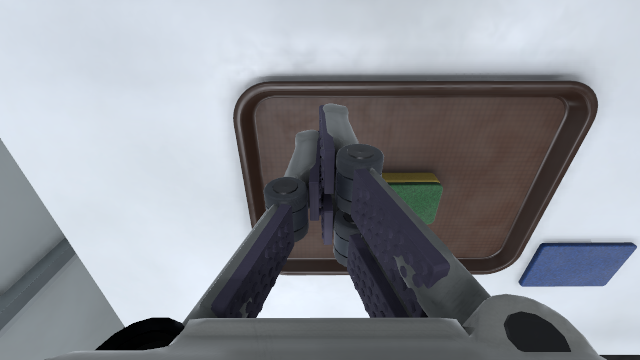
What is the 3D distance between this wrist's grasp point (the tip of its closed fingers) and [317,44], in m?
0.208

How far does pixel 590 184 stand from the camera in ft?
1.262

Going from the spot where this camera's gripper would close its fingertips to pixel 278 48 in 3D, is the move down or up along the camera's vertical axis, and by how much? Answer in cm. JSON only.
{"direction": "up", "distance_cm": 12.9}

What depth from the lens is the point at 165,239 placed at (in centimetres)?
43.6

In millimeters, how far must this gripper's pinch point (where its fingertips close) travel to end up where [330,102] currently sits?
206

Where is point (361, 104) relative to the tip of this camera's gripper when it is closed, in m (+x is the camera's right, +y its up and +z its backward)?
(0.047, 0.078, -0.191)

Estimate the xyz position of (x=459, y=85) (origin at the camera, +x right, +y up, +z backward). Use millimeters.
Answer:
(146, 99, -291)

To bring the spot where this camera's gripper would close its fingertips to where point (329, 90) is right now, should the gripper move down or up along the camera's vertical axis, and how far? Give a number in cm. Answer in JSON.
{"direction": "up", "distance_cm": 8.6}

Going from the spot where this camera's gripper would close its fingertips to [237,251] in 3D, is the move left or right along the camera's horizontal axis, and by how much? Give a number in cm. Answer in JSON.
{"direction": "left", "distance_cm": 2.3}

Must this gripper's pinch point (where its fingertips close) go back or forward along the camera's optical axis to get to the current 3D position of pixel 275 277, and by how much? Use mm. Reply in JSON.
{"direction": "back", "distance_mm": 46}

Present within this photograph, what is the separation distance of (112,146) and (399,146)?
362 millimetres

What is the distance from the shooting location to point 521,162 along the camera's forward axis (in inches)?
14.26

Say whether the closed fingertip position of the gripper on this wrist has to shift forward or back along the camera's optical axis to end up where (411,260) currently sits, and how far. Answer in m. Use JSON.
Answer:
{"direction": "back", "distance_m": 0.073}

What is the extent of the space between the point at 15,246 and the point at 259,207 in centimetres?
97.0

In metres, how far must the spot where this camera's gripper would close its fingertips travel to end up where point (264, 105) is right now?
0.216

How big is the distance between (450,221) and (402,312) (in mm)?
386

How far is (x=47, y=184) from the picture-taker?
0.381 metres

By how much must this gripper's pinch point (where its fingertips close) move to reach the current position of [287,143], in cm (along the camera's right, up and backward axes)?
(-4.1, 3.7, -21.6)

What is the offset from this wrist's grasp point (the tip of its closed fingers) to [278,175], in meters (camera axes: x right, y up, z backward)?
(-0.056, -0.003, -0.241)

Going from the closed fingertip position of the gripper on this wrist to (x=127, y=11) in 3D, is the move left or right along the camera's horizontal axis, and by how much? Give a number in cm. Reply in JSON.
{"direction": "left", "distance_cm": 19.0}
